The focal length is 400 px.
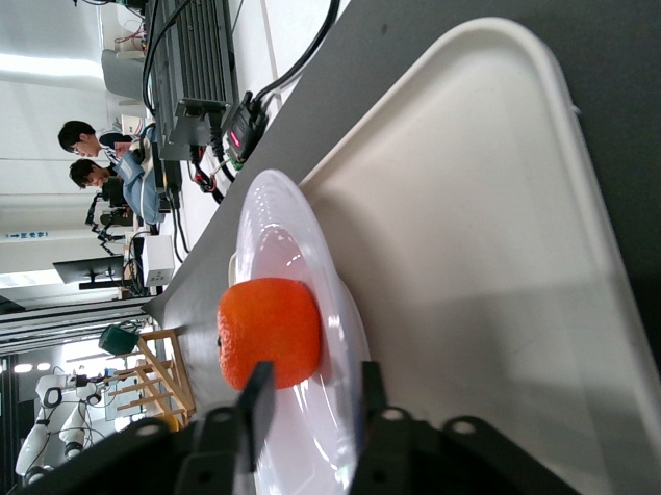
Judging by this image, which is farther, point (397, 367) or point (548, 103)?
point (397, 367)

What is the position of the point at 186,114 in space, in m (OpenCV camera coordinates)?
(-0.154, -0.142, 0.431)

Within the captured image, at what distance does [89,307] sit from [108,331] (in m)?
0.349

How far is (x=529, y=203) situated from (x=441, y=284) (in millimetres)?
51

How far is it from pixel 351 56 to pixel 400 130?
0.214 feet

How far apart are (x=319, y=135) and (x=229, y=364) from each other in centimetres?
14.6

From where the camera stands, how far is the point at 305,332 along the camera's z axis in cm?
22.2

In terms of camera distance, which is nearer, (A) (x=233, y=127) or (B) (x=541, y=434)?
(B) (x=541, y=434)

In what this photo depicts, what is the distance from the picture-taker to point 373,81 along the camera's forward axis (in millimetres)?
199

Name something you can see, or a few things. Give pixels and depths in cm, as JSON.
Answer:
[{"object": "tray", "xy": [488, 257], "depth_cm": 14.3}, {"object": "orange", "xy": [269, 330], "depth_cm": 21.4}]

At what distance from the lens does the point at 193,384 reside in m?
0.842

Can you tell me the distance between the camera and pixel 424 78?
0.153m

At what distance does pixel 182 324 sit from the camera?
91.9 cm

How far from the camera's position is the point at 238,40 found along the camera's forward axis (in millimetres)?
414

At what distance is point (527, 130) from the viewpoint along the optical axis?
0.126m

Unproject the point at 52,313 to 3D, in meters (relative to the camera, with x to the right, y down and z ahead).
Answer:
(-0.857, 0.204, 1.240)

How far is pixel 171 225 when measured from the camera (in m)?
1.039

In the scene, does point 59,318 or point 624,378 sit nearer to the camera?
point 624,378
